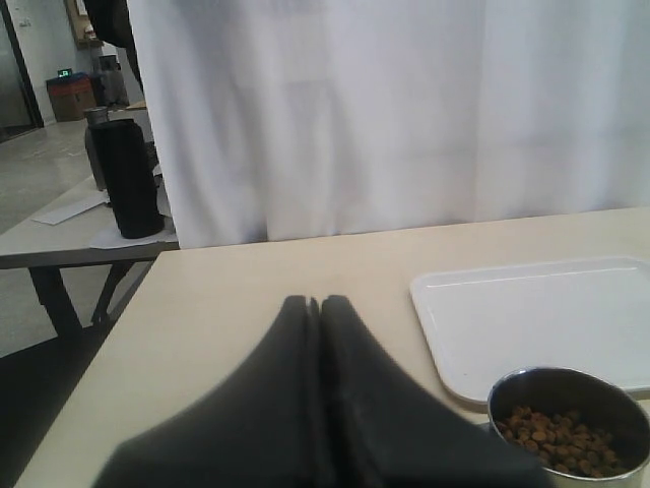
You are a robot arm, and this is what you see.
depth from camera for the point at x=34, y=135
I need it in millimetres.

Roughly 4880 millimetres from the viewpoint.

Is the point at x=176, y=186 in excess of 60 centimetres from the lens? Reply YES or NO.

YES

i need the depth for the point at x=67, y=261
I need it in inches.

34.1 inches from the camera.

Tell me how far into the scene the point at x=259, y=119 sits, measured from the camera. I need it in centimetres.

Approximately 68.5 centimetres.

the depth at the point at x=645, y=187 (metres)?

That's 0.732 metres.

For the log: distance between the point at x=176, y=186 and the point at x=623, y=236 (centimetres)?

~62.1 centimetres

